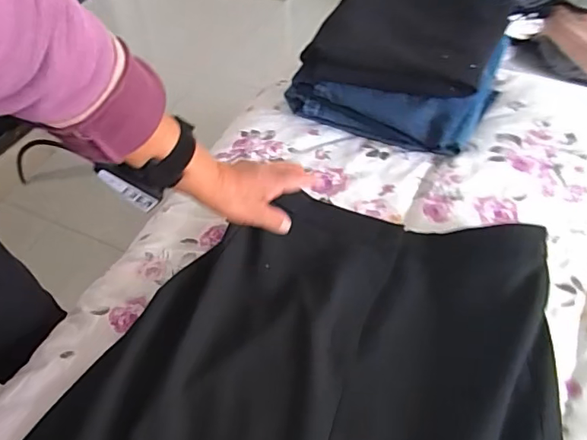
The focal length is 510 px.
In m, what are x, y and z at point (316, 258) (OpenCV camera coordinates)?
(0.027, 0.051, 0.621)

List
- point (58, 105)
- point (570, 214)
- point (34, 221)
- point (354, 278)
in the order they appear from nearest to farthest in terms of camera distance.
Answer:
point (58, 105)
point (354, 278)
point (570, 214)
point (34, 221)

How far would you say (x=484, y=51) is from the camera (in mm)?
748

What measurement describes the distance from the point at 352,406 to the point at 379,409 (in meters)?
0.028

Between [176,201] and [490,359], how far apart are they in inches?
18.04

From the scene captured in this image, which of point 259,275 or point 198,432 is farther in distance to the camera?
point 259,275

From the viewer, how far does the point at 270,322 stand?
0.573 metres

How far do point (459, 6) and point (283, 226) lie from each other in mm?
486

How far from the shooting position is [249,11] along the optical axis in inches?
91.36

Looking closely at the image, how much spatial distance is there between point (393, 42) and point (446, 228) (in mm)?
283

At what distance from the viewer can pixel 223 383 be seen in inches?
20.72

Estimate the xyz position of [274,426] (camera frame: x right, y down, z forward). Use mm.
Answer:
(-21, 217, 505)

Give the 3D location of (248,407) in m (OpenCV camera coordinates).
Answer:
(-0.048, 0.201, 0.515)

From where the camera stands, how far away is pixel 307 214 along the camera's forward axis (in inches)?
26.14

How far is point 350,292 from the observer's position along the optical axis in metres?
0.592

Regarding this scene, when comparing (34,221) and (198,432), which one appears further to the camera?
(34,221)

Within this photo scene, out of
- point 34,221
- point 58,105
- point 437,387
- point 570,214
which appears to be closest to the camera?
point 58,105

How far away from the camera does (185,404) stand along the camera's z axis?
20.06 inches

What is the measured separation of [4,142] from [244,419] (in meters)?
1.265

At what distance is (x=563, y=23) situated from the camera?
1.759m

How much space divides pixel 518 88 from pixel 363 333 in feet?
1.822

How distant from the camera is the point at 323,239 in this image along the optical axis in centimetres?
63.8

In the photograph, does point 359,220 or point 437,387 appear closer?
point 437,387
